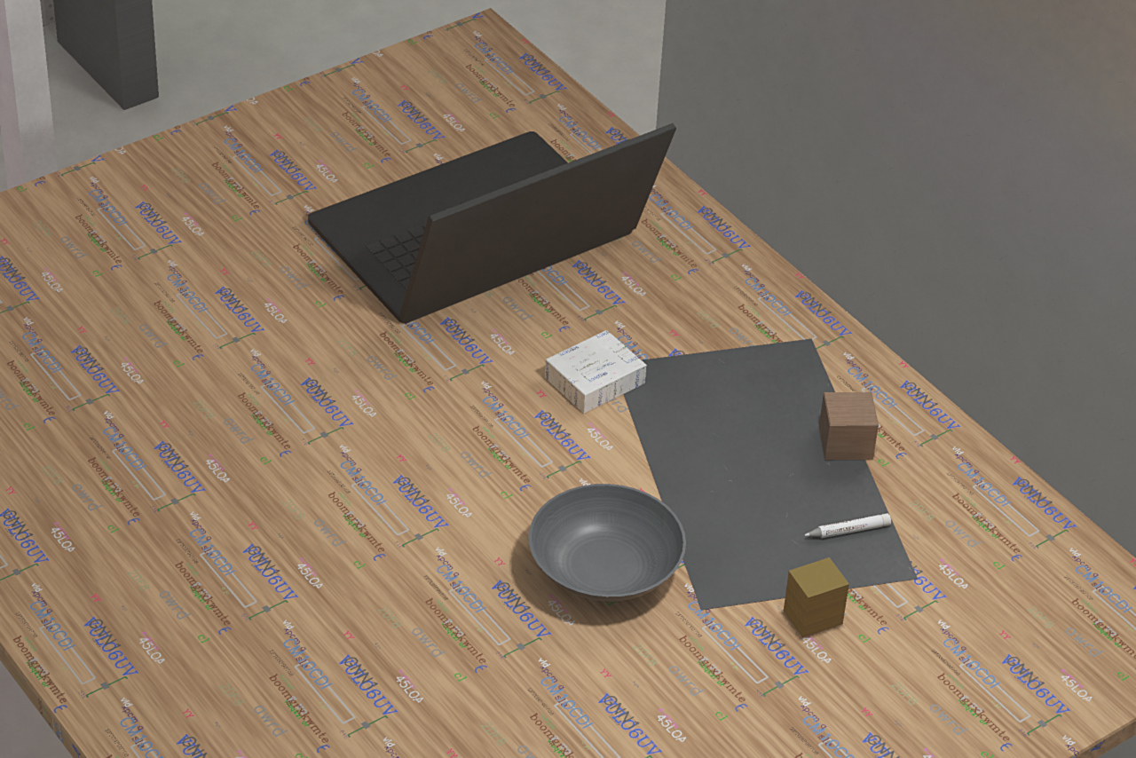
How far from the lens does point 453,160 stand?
336.4 centimetres

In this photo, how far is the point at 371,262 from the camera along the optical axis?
3216 millimetres

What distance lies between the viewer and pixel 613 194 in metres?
3.18

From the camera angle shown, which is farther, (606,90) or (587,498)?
(606,90)

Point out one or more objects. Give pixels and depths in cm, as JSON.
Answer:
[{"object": "laptop", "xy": [491, 222], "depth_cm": 306.3}, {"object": "bowl", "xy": [607, 541], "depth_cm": 290.8}]

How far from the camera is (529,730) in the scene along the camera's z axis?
2719mm

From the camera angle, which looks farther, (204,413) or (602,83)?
(602,83)

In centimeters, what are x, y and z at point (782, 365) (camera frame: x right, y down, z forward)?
(24.2, -1.6, 313.0)

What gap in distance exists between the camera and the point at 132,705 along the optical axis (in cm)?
272.2

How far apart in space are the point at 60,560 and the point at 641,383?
0.67 m

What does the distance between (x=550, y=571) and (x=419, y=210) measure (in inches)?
24.03

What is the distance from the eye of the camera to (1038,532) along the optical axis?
2951 millimetres

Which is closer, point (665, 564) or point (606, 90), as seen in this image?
point (665, 564)

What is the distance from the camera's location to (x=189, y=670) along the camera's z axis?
2.76 metres

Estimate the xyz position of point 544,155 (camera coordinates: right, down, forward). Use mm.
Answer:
(-29, -272, 3378)

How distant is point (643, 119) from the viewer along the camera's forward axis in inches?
197.41

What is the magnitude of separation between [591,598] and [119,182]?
2.912ft

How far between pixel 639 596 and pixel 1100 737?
0.48 m
